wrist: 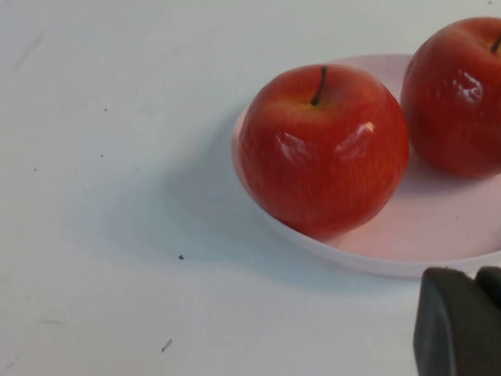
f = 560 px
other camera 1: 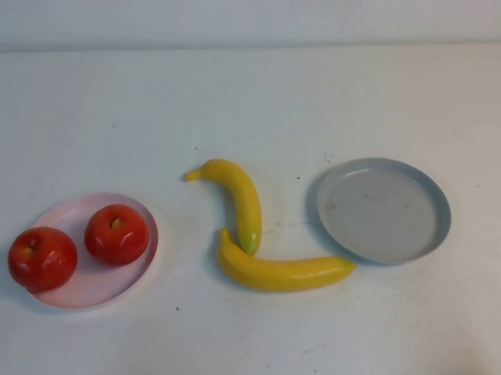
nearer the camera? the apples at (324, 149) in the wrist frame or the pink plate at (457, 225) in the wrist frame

the apples

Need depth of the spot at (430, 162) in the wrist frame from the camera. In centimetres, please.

29.9 centimeters

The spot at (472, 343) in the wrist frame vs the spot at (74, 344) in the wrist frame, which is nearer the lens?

the spot at (472, 343) in the wrist frame

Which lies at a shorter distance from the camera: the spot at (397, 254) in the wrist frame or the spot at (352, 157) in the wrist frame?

the spot at (352, 157) in the wrist frame

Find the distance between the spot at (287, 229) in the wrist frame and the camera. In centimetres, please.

27.1 centimeters

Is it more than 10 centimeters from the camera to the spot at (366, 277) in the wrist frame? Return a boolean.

true

